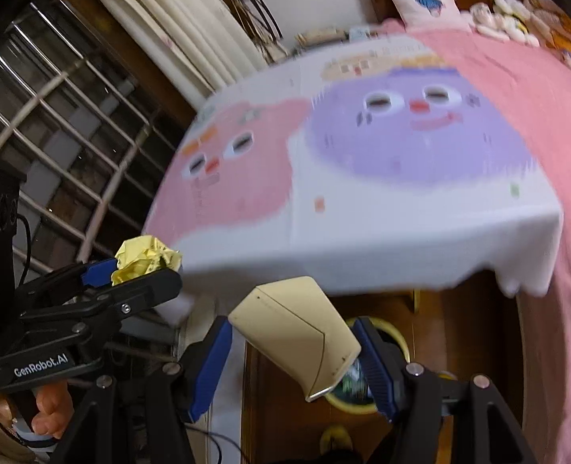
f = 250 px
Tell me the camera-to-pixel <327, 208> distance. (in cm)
26 cm
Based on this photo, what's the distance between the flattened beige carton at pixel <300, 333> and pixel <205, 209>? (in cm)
31 cm
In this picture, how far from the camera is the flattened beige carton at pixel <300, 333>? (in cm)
10 cm
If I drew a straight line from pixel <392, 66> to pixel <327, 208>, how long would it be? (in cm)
37 cm
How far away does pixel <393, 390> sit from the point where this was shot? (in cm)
6 cm
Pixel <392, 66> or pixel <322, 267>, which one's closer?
Pixel <322, 267>
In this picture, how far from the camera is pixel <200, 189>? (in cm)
40 cm
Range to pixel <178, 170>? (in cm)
49 cm
